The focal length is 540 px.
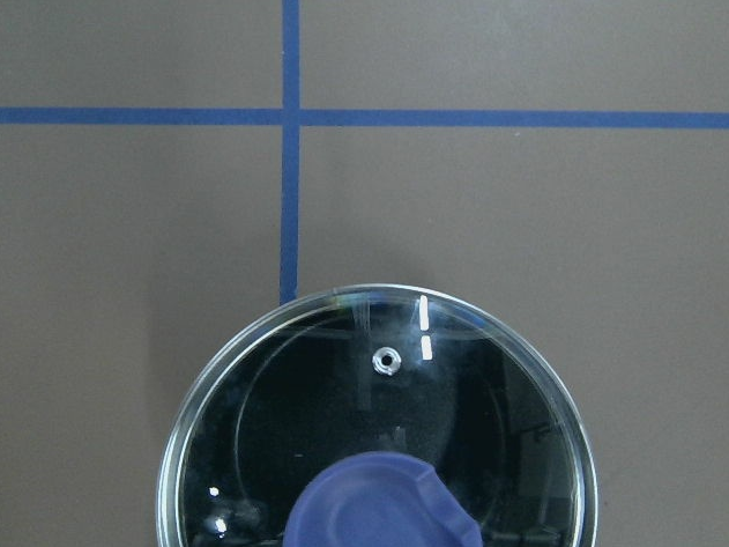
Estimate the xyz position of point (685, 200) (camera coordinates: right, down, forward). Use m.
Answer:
(0.188, -0.043, 0.315)

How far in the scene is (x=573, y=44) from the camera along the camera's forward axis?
1.043ft

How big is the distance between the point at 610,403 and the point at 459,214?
5.46 inches

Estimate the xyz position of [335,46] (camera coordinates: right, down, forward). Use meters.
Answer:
(-0.017, -0.133, 0.315)

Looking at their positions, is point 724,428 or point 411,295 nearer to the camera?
point 411,295

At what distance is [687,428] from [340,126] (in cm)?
26.6

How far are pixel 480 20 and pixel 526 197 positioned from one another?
0.108m

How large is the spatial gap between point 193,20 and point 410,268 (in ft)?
0.634

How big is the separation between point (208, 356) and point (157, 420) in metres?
0.045

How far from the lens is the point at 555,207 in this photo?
0.313 m

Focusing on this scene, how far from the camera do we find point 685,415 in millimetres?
308

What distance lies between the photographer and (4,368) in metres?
0.301

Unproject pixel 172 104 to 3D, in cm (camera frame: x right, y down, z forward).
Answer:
(-11.1, -9.8, 31.1)

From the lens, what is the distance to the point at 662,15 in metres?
0.320

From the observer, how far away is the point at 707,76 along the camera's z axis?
0.319 metres

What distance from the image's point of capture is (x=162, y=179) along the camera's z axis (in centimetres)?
30.9

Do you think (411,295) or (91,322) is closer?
(411,295)

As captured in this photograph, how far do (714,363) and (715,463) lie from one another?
0.187 feet

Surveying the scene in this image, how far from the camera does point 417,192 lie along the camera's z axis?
1.022 ft

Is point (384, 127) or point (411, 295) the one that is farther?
point (384, 127)

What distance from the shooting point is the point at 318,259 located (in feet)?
1.011
